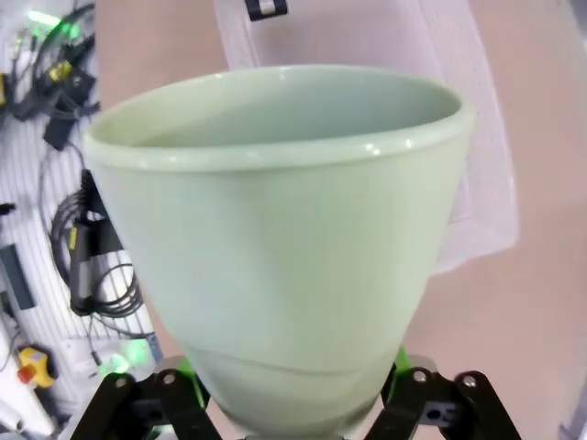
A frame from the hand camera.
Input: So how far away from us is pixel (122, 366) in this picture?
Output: 54 cm
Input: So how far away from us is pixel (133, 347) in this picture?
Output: 56 cm
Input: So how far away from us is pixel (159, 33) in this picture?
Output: 31 cm
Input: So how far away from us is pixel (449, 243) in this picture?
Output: 33 cm
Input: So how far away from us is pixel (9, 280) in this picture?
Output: 55 cm
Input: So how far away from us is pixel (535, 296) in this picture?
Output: 33 cm
